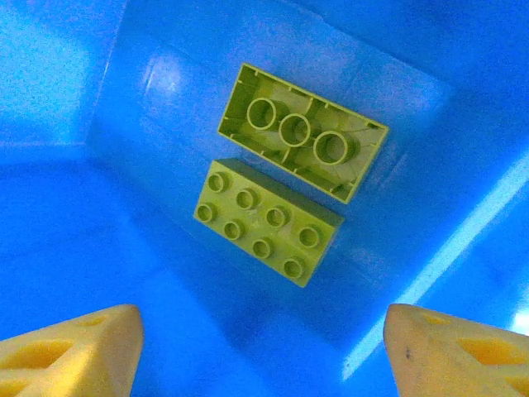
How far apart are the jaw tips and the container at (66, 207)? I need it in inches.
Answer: 4.8 in.
